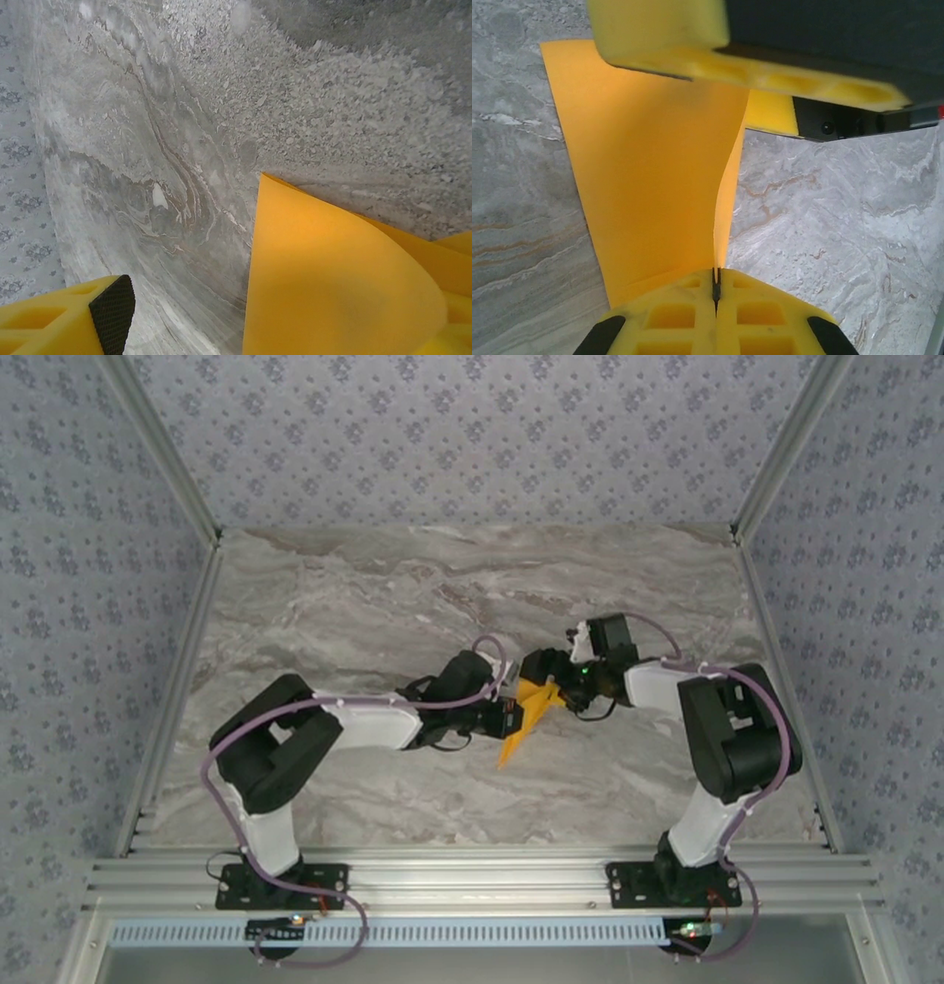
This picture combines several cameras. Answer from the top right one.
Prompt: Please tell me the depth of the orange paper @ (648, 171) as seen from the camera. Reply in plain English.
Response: Measured from the camera, the orange paper @ (648, 171) is 0.125 meters away.

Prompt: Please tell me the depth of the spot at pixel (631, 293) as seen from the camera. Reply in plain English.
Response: Measured from the camera, the spot at pixel (631, 293) is 0.114 meters away.

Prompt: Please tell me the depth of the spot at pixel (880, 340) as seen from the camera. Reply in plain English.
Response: Measured from the camera, the spot at pixel (880, 340) is 0.211 meters away.

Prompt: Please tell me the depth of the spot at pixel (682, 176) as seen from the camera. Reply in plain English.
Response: Measured from the camera, the spot at pixel (682, 176) is 0.134 meters away.

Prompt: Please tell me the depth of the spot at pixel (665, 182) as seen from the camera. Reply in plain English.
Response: Measured from the camera, the spot at pixel (665, 182) is 0.129 meters away.

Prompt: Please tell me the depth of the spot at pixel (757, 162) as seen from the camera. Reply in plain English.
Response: Measured from the camera, the spot at pixel (757, 162) is 0.168 meters away.

